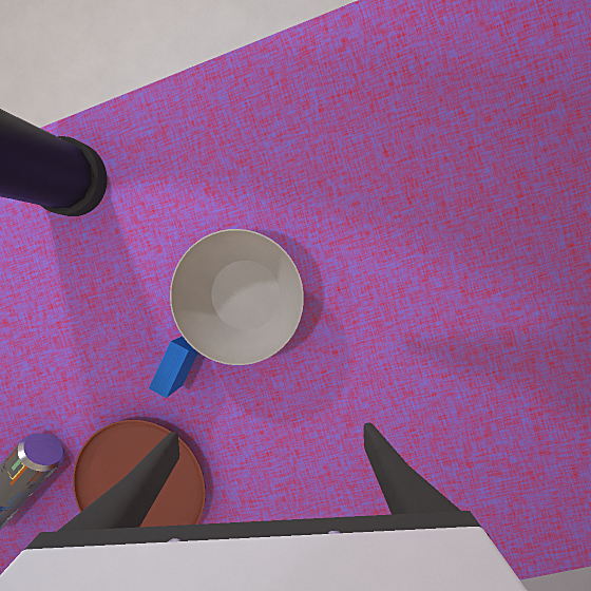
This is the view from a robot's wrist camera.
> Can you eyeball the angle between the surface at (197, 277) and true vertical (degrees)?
38
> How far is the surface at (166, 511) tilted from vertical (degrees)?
90
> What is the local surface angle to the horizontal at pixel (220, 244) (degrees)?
56
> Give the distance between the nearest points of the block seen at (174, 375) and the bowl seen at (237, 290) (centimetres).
1.1
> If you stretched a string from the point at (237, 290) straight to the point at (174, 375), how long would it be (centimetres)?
11.6
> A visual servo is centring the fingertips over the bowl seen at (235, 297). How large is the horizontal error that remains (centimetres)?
8.6
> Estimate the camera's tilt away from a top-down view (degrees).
7
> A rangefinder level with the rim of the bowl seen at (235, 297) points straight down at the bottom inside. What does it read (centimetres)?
4.2
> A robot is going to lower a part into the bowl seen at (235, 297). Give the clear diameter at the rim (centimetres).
13.9
